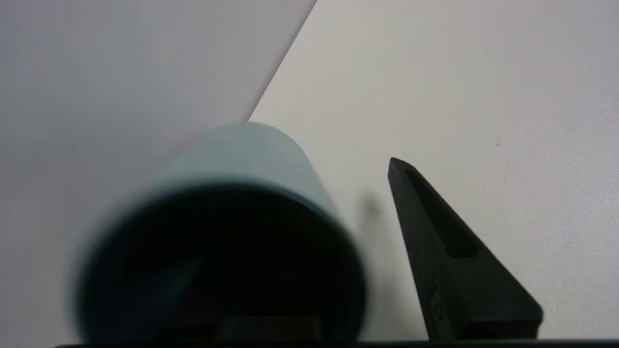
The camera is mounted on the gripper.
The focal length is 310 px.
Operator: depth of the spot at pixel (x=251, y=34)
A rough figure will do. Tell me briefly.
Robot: It's 22 cm away.
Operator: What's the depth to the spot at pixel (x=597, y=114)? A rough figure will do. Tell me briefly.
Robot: Approximately 14 cm.
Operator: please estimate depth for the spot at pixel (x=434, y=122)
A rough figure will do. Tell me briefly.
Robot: Close to 17 cm.
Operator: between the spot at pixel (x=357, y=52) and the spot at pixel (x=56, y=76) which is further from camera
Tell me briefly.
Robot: The spot at pixel (x=56, y=76) is further away.
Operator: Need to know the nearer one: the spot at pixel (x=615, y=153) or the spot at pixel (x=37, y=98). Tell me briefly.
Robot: The closer one is the spot at pixel (x=615, y=153).
